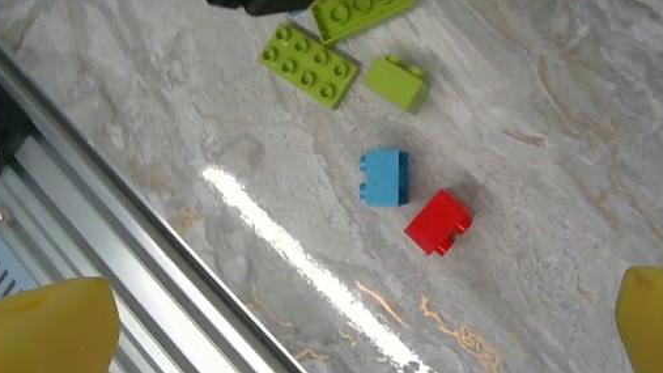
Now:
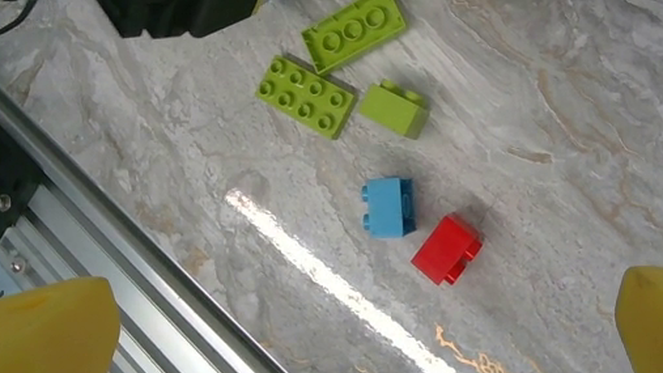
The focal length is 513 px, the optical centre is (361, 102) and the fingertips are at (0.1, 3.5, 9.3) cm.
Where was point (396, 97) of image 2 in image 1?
[401, 71]
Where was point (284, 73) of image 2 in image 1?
[288, 41]
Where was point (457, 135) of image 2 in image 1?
[455, 113]
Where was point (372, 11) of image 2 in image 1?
out of view
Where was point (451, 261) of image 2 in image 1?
[442, 234]
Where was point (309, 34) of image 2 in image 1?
[316, 4]
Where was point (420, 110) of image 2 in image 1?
[423, 86]
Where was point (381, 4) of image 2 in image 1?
out of view
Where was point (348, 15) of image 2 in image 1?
out of view
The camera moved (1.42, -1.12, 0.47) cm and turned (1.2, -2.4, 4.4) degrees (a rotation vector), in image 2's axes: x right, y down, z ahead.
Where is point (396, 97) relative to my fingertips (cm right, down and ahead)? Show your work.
Match in image 1: (401, 71)
Lens distortion: small
Without the rotation = (401, 71) rotated by (-1.2, 2.4, -4.4) degrees = (421, 78)
Parallax in x = 421 - 396 = 25 px
Pixels from centre = 421 - 361 = 60 px
Depth = (focal length * move right - pixels from centre * move ahead) / parallax = (513 * 1.42 - 60 * 0.47) / 25 = (728.46 - 28.2) / 25 = 700.26 / 25 = 28.0 cm
Right of the camera = (x - centre x) * depth / focal length = (396 - 361) * 28.0 / 513 = 1.9 cm
Down from the camera = (y - centre y) * depth / focal length = (97 - 102) * 28.0 / 513 = -0.3 cm
From the fingertips = (right, down, depth) - fingertips = (1.9, -0.3, 28.0) - (0.1, 3.5, 9.3) = (1.8, -3.8, 18.7) cm
Between the fingers? no
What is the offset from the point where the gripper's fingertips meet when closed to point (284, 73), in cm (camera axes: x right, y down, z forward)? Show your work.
Match in image 1: (288, 41)
Lens distortion: small
Without the rotation = (288, 41) rotated by (-1.2, 2.4, -4.4) degrees = (306, 57)
Parallax in x = 306 - 284 = 22 px
Pixels from centre = 306 - 361 = -55 px
Depth = (focal length * move right - pixels from centre * move ahead) / parallax = (513 * 1.42 - (-55) * 0.47) / 22 = (728.46 - (-25.85)) / 22 = 754.31 / 22 = 34.3 cm
Right of the camera = (x - centre x) * depth / focal length = (284 - 361) * 34.3 / 513 = -5.1 cm
Down from the camera = (y - centre y) * depth / focal length = (73 - 102) * 34.3 / 513 = -1.9 cm
From the fingertips = (right, down, depth) - fingertips = (-5.1, -1.9, 34.3) - (0.1, 3.5, 9.3) = (-5.2, -5.4, 25.0) cm
Between the fingers? no
